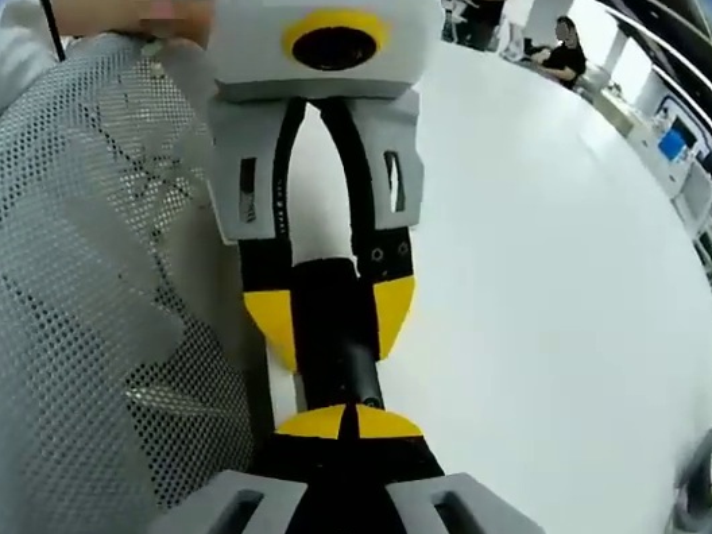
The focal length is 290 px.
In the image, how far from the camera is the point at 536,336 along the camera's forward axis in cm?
17.5

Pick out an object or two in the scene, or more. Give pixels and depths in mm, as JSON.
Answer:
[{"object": "white table", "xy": [560, 258], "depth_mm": 217}, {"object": "remote", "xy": [324, 294], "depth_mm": 152}]

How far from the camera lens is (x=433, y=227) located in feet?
0.688

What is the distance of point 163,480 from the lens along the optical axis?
8.7 centimetres

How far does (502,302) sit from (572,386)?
0.306 feet

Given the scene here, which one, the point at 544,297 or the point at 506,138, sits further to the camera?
the point at 506,138

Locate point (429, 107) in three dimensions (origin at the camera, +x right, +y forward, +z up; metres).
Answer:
(0.096, 0.317, 0.205)

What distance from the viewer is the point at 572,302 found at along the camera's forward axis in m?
0.194

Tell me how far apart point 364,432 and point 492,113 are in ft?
1.435

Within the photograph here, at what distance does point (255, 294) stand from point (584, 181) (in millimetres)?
450

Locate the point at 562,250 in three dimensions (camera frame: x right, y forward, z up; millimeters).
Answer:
(201, 224, 16)

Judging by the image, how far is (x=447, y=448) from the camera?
5.20 inches

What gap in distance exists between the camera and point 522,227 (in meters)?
0.228

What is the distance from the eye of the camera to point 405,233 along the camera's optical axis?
0.414 ft

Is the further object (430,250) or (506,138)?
(506,138)

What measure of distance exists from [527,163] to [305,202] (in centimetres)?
27.6

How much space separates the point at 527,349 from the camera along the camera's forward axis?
0.169 meters

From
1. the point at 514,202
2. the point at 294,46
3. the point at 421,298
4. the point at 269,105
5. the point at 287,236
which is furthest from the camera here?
the point at 514,202
